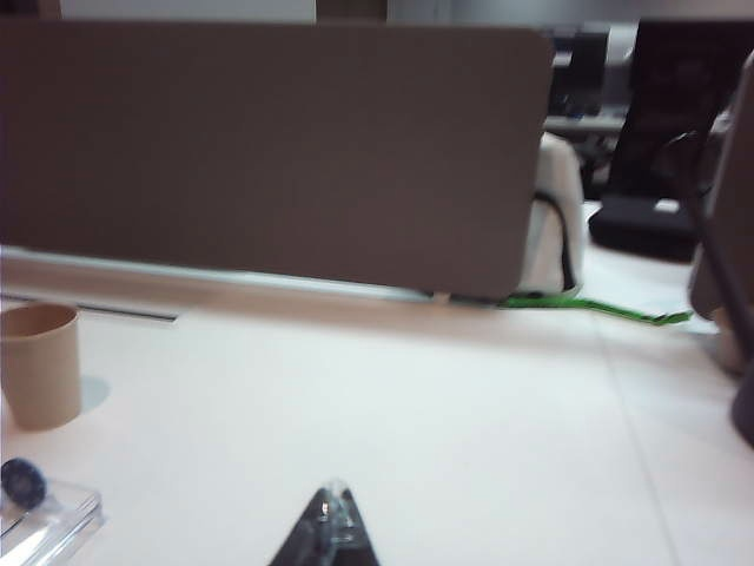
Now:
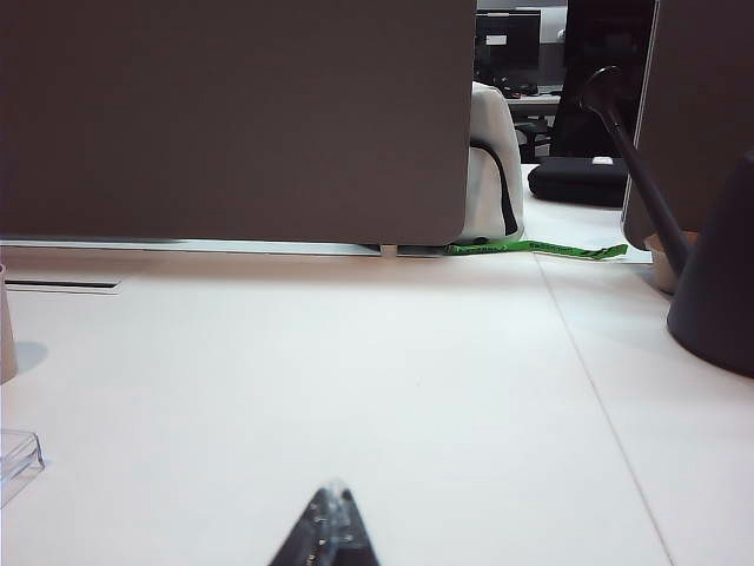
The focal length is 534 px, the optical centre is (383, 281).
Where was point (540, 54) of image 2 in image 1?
[605, 74]
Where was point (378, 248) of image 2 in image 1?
[431, 294]
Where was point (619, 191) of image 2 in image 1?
[684, 246]
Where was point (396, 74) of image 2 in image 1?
[462, 130]
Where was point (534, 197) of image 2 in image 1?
[592, 241]
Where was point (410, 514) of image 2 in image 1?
out of view
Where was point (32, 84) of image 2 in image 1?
[111, 118]
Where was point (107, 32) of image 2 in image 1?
[186, 75]
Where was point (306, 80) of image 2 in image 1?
[373, 131]
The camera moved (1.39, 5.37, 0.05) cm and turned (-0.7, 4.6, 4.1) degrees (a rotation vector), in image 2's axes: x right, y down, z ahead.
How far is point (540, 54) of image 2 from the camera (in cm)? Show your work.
In image 1: (605, 74)
Lens distortion: small
Without the rotation = (605, 74) rotated by (0.7, -4.6, -4.1) degrees = (542, 59)
Disparity in y = 59 - 54 = 5 px, too small to triangulate
Depth by eye ≈ 381.2 cm
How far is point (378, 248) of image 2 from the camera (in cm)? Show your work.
In image 1: (431, 294)
Lens distortion: small
Without the rotation = (431, 294) rotated by (0.7, -4.6, -4.1) degrees = (389, 286)
Disparity in y = 286 - 248 = 38 px
Pixels from centre = 286 - 281 = 5 px
Depth = (focal length * move down - pixels from centre * move ahead) / disparity = (534 * 5.37 - 5 * 0.05) / 38 = (2867.58 - 0.25) / 38 = 2867.33 / 38 = 75.5 cm
